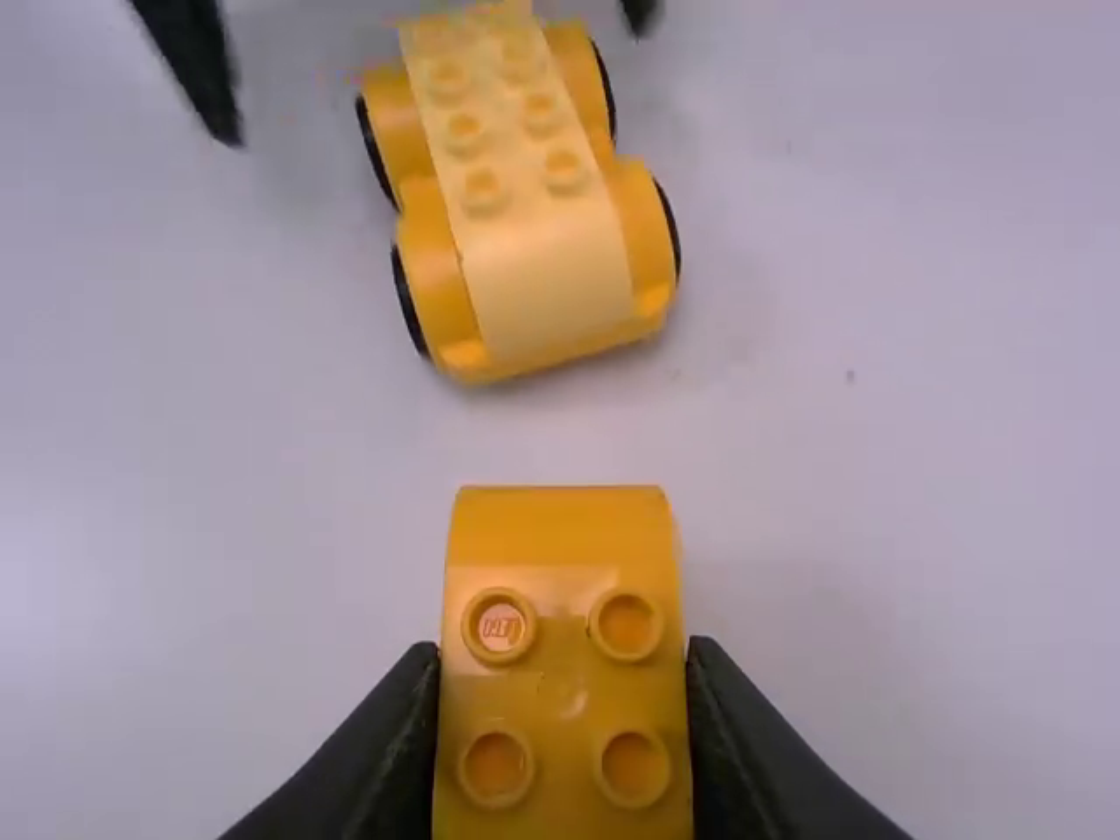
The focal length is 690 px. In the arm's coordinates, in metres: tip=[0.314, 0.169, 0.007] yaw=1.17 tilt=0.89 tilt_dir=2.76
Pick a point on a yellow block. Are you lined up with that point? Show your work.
Yellow block: at (562, 686)
Spot straight below the gripper: (567, 679)
Gap right in the image ~ 0.000 m
Gap up in the image ~ -0.002 m
Image right, in the arm's axes = (cos(yaw), sin(yaw)) = (cos(1.17), sin(1.17)) = (0.390, 0.921)
Image up, in the arm's axes = (-sin(yaw), cos(yaw)) = (-0.921, 0.390)
Move = gap right * image right + gap up * image up = 0.000 * (0.390, 0.921) + (-0.002) * (-0.921, 0.390) = (0.002, -0.001) m
Target = tip + move = (0.314, 0.169) + (0.002, -0.001) = (0.316, 0.168) m
Length of the move = sqrt(0.002**2 + (-0.001)**2) = 0.002 m
Lined up (within 0.02 m)? 0.002 < 0.02, so yes
